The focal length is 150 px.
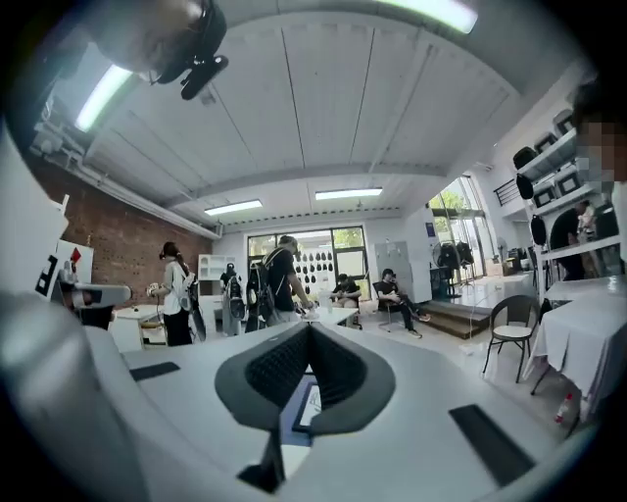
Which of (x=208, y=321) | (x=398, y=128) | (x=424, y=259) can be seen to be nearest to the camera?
(x=398, y=128)

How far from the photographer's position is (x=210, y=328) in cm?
291.2

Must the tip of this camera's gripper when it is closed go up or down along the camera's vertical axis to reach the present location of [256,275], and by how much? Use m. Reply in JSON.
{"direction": "down", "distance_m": 0.170}

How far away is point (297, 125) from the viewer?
1.522 m

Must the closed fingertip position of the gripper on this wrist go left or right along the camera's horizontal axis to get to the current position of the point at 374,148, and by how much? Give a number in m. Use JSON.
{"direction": "right", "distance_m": 0.965}

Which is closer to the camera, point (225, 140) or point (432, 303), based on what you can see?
point (225, 140)

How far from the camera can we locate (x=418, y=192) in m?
3.138

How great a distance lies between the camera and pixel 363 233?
4.367m

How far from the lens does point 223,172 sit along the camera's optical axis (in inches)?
85.07

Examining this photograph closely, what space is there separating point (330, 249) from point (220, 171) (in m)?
3.428

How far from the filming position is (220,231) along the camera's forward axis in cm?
430.2

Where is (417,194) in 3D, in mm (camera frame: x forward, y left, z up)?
(3208, -2701, 1395)

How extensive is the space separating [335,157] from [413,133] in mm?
1241

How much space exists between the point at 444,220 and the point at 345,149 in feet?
15.896

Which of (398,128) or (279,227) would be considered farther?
(279,227)

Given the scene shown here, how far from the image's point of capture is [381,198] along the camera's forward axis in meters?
3.523

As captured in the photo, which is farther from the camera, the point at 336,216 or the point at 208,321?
the point at 336,216

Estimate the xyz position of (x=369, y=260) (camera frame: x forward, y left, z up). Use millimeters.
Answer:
(4076, -1647, -319)

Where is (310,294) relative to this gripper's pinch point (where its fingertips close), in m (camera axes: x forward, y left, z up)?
(4.160, 0.055, -1.287)

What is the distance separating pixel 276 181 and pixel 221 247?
3.406 meters

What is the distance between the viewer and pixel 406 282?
3425mm

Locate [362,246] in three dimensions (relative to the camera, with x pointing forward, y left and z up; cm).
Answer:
(442.6, -156.1, 7.9)

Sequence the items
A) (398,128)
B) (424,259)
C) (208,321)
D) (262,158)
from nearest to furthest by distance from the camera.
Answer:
(398,128)
(262,158)
(208,321)
(424,259)

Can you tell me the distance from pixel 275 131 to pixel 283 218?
2861 mm

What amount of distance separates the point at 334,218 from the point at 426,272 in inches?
118.94

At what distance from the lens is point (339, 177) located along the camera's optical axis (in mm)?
2402

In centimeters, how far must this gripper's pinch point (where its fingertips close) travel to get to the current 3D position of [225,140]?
240.3
